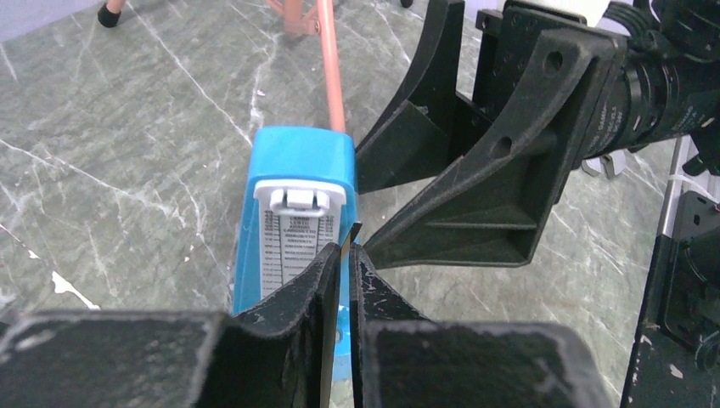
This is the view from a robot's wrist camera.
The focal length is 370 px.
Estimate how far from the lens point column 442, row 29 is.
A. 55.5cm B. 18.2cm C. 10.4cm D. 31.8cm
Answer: B.
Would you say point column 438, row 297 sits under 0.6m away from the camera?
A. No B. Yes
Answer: B.
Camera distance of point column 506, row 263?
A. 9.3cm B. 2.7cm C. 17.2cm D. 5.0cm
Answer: C.
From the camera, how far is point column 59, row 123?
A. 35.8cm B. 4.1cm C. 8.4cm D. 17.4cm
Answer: A.
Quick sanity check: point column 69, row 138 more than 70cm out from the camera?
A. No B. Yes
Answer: A.
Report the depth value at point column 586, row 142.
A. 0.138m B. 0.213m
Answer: A.
